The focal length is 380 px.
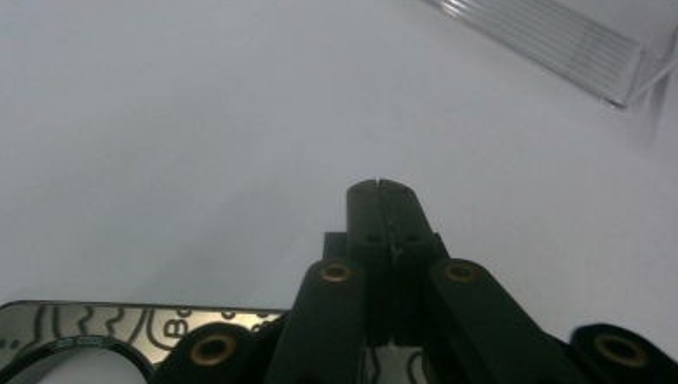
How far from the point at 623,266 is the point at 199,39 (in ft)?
0.871

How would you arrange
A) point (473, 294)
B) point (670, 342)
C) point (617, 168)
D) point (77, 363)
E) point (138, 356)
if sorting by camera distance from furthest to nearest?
point (617, 168) > point (670, 342) > point (77, 363) > point (138, 356) > point (473, 294)

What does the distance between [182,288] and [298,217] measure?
0.057 metres

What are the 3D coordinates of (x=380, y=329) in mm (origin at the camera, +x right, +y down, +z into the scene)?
(8, 28, 77)

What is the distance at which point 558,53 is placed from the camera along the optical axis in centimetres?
27.9

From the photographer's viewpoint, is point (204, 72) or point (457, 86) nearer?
point (204, 72)

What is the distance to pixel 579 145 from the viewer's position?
232 millimetres

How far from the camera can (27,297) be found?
13.7 centimetres

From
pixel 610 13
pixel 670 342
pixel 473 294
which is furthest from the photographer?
pixel 610 13

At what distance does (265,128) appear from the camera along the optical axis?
0.647 ft

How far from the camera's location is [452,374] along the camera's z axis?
6.4cm

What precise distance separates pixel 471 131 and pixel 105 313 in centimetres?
19.8

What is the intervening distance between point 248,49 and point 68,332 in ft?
0.562

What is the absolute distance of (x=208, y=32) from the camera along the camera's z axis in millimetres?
229

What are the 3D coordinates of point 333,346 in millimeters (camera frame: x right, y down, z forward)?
(-1, 22, 54)

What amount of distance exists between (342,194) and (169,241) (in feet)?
0.260

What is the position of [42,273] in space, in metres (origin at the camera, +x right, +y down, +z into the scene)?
(-0.113, 0.031, 0.143)

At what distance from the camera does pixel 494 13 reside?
0.966 ft

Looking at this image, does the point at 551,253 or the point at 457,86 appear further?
the point at 457,86

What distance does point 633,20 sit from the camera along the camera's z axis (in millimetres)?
324

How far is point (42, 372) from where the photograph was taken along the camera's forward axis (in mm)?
125

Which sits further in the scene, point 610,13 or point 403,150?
point 610,13

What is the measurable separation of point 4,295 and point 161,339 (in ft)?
0.251
